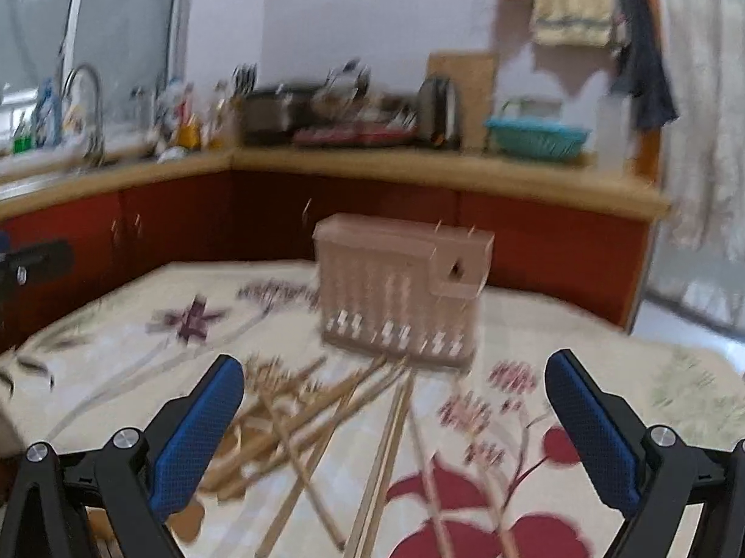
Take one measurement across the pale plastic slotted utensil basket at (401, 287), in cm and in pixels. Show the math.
True size: about 17.4 cm
Edge pixels: (319, 281), (478, 300)
Apparent size = sqrt((478 - 319)^2 + (300 - 281)^2) = 160 px
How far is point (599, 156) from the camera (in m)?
0.842
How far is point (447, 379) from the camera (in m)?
0.394
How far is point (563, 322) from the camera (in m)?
0.518
